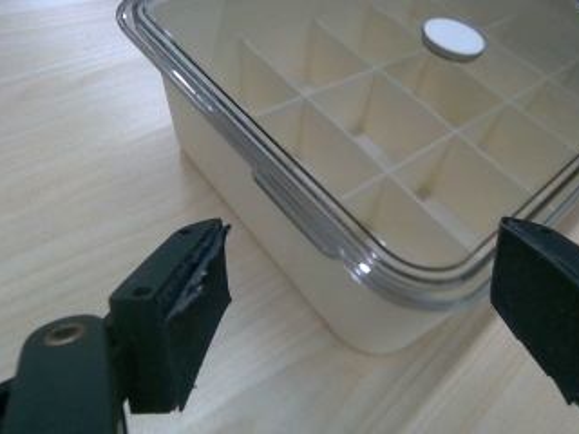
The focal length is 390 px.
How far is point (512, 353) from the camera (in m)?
0.202
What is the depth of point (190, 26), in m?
0.207
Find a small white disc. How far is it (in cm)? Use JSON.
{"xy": [453, 40], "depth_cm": 21.4}
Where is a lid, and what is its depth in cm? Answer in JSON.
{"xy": [406, 143], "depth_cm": 24.8}
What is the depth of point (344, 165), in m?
0.210
